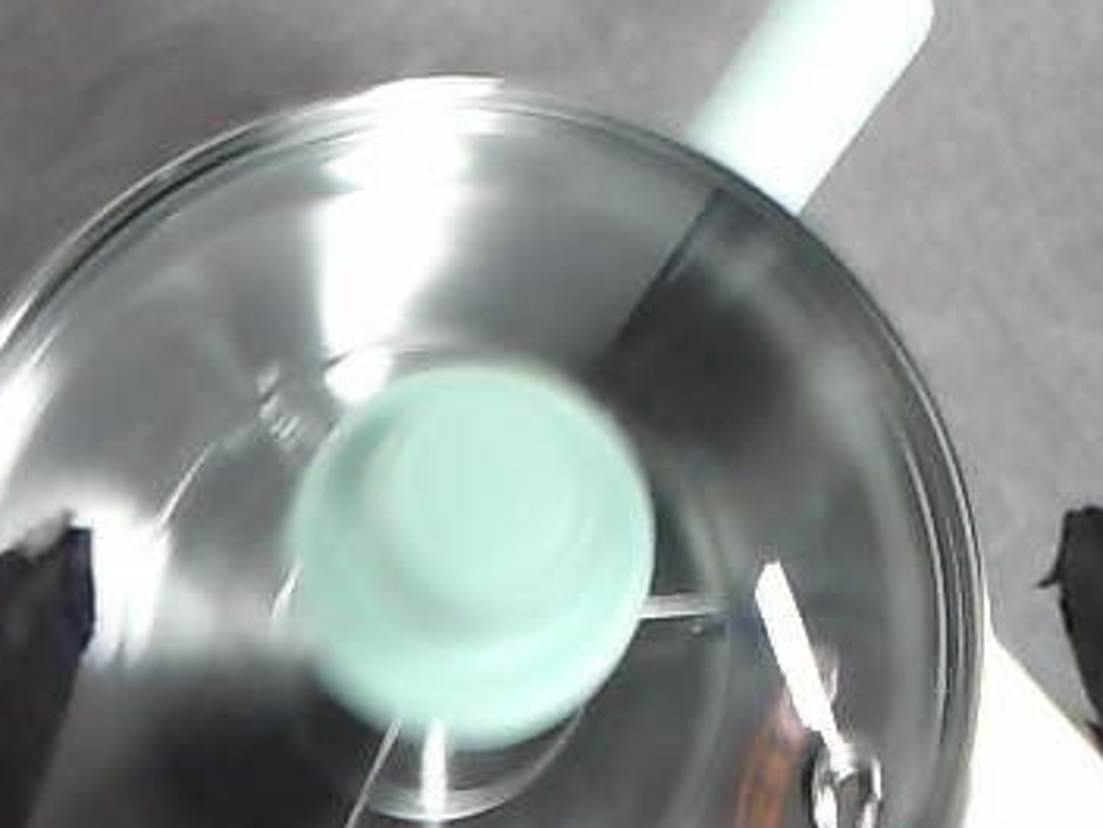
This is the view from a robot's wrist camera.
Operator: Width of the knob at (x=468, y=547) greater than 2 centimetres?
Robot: Yes.
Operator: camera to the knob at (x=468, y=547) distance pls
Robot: 0.170 metres.
